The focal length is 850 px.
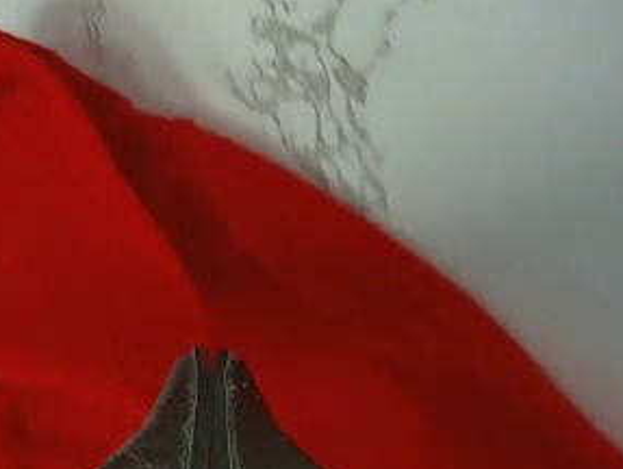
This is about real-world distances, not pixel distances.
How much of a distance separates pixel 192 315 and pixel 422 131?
5.7 cm

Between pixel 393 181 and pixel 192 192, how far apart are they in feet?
0.14

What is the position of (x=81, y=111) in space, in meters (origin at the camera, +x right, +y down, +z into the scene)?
(-0.051, -0.027, 0.184)

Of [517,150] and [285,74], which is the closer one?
[517,150]

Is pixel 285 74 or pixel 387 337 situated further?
pixel 285 74

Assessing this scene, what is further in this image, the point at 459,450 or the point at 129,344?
the point at 129,344

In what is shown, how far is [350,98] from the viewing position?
167 millimetres

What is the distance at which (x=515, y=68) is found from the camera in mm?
148

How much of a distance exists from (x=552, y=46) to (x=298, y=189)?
53mm

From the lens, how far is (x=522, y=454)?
0.14 m

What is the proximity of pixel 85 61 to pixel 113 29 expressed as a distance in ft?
0.04

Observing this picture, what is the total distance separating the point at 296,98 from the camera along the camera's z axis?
0.572 feet

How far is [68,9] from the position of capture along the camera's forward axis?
0.703ft

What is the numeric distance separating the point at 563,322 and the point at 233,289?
2.41 inches

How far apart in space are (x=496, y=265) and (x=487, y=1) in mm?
46

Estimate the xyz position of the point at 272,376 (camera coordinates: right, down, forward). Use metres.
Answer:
(-0.008, 0.027, 0.158)

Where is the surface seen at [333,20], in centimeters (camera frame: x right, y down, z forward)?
(0.4, -4.2, 16.9)

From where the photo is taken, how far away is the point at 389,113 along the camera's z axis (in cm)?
16.2

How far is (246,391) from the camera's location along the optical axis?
0.12 metres

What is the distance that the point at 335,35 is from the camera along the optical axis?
0.17m

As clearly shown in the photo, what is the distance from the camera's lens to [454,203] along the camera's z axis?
155mm
